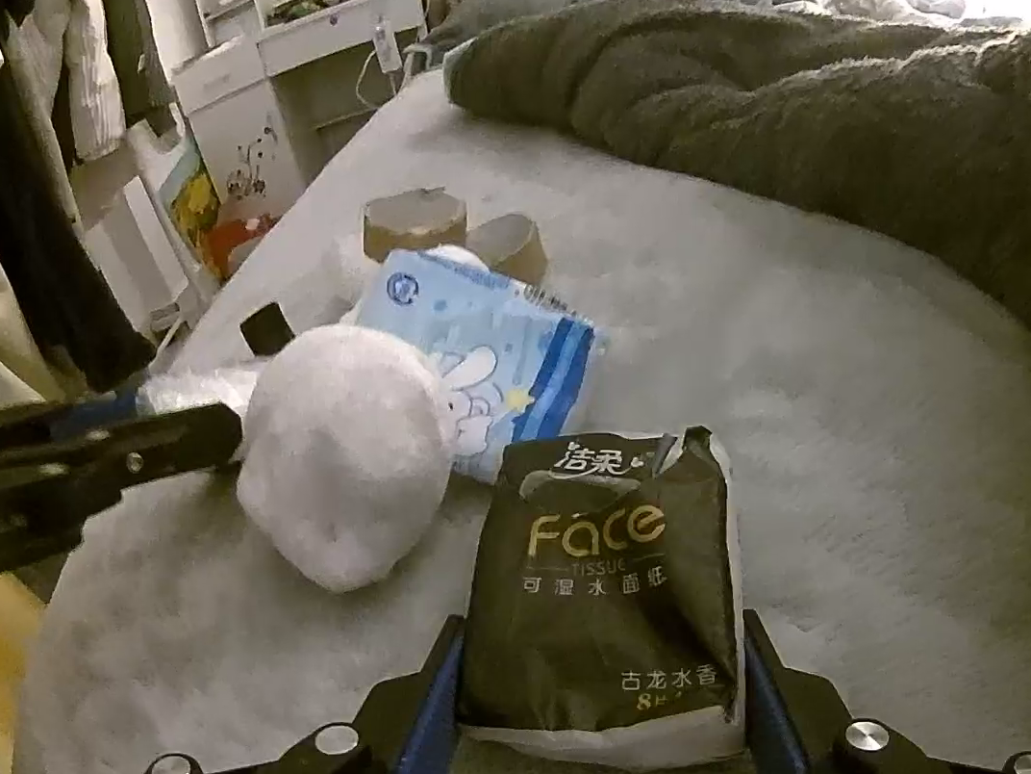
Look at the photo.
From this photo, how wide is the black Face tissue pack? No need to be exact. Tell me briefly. 2 in
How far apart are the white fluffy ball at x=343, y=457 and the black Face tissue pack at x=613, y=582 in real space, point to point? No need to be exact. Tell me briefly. Around 3 in.
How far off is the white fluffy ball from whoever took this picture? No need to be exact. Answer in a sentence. The depth is 5 in.
